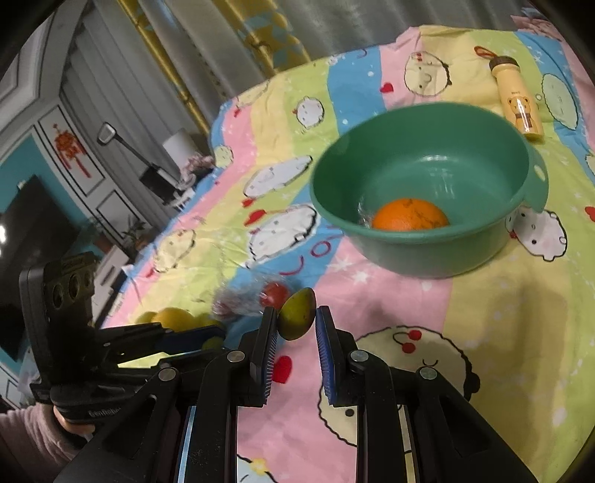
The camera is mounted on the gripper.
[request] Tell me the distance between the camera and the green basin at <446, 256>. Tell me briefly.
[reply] Looks like 12.3cm.
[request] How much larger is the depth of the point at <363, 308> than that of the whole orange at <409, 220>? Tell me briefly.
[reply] Something like 3.7cm.
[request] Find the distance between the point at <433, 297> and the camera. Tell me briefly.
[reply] The depth is 14.7cm.
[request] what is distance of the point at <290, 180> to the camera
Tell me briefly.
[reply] I'd estimate 41.5cm.
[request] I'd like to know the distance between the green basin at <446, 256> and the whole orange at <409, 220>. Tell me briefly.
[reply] About 3.5cm apart.
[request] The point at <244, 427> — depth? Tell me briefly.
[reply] 13.9cm, roughly.
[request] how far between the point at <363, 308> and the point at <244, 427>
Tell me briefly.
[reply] My estimate is 13.6cm.
